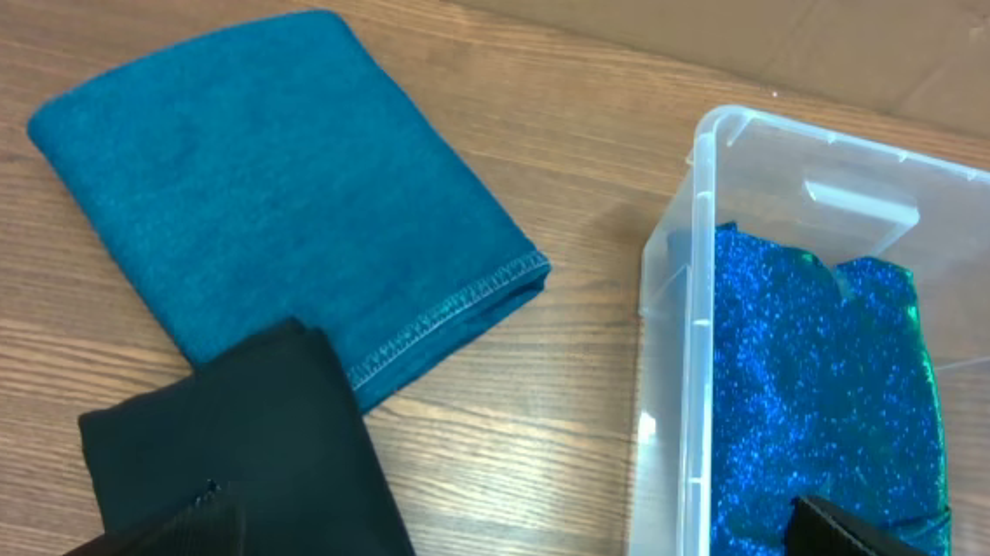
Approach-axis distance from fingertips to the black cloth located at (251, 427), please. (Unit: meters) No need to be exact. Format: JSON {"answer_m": 0.16}
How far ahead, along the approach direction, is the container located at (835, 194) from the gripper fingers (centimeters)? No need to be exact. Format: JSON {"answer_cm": 32}
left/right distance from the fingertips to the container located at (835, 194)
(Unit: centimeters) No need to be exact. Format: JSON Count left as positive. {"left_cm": -22}
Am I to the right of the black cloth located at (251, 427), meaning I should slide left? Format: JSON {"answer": true}
